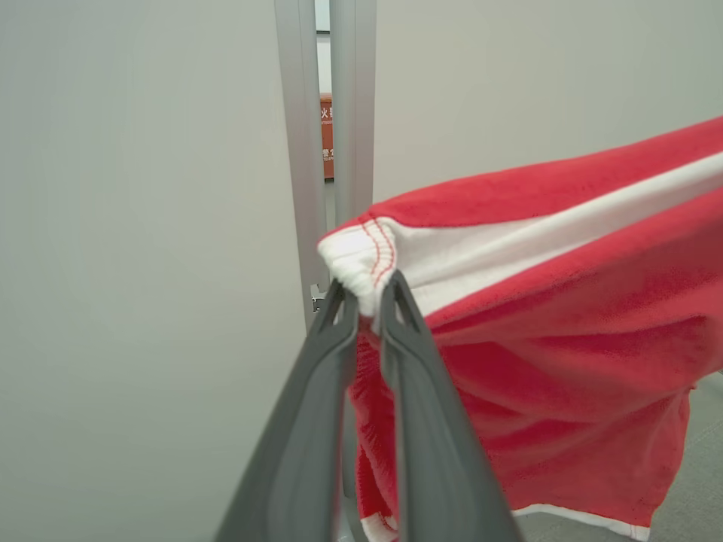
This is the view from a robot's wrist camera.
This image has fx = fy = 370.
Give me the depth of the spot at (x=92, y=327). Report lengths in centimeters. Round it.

33

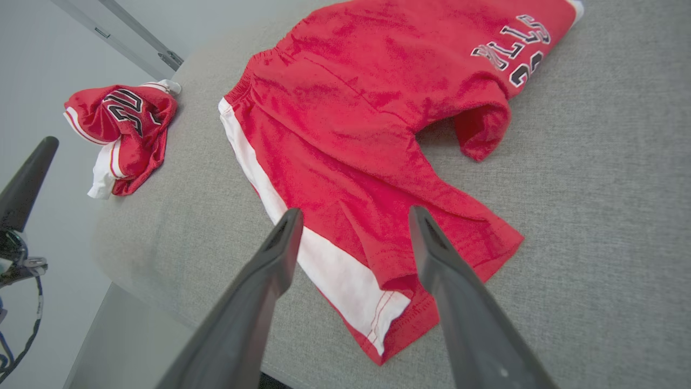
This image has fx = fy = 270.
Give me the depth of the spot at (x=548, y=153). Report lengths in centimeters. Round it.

17

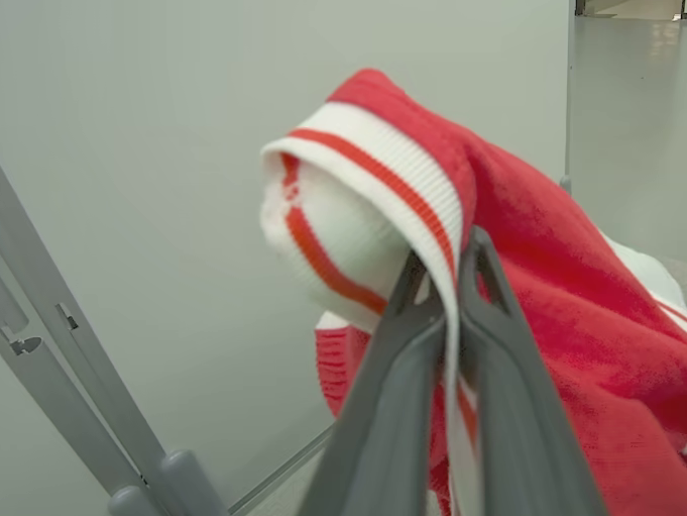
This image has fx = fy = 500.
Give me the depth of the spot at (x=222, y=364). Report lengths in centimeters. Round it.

71

